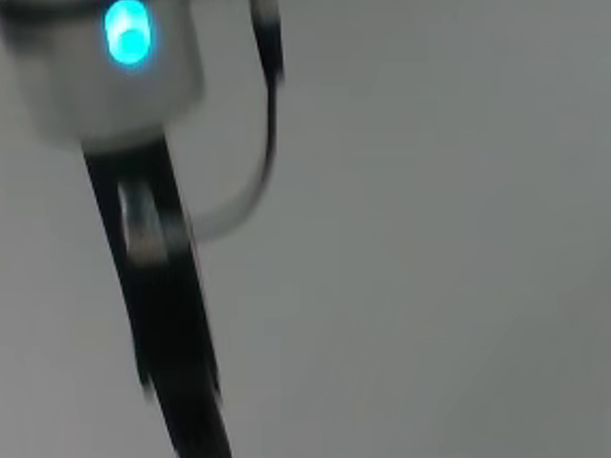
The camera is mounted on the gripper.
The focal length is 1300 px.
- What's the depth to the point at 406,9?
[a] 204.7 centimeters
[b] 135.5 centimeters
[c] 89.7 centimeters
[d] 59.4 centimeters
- [d]
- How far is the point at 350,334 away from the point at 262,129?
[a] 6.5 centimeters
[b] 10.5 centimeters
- [b]
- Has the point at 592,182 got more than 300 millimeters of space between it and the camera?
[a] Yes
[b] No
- [a]
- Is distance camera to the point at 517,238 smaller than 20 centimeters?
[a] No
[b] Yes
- [a]
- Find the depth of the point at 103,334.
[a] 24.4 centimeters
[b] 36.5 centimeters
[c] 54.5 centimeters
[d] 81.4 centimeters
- [c]
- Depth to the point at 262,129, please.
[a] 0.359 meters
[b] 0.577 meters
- [b]
